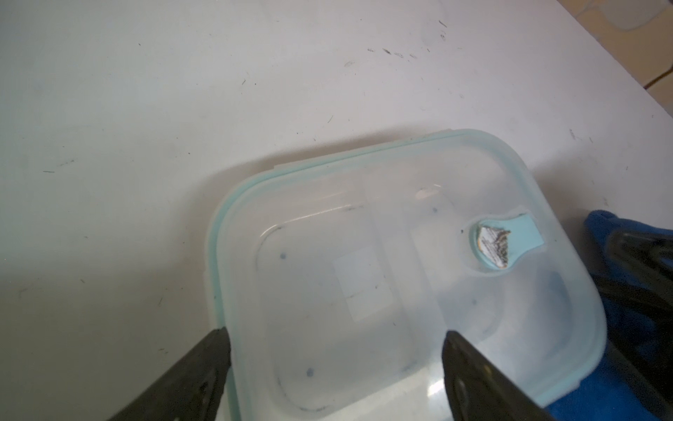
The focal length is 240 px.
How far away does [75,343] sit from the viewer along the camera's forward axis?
14.0 cm

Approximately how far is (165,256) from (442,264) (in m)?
0.205

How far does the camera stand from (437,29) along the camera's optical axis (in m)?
0.287

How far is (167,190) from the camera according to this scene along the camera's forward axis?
177mm

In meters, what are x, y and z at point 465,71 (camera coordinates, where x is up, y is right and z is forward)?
(0.150, 0.148, 0.269)

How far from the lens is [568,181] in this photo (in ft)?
0.780

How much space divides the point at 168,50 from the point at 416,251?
282mm

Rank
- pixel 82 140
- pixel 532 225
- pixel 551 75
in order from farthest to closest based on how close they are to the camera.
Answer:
pixel 551 75 > pixel 532 225 > pixel 82 140

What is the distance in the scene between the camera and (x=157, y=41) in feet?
0.724

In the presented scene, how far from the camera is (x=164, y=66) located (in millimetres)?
213

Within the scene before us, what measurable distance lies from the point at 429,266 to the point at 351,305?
2.75 inches

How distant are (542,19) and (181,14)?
46.0cm

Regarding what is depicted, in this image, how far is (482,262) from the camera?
193mm

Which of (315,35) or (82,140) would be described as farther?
(315,35)

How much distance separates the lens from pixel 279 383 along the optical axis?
0.484ft

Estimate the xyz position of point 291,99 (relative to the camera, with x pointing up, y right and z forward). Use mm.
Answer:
(98, -42, 221)

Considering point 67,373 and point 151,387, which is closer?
point 151,387
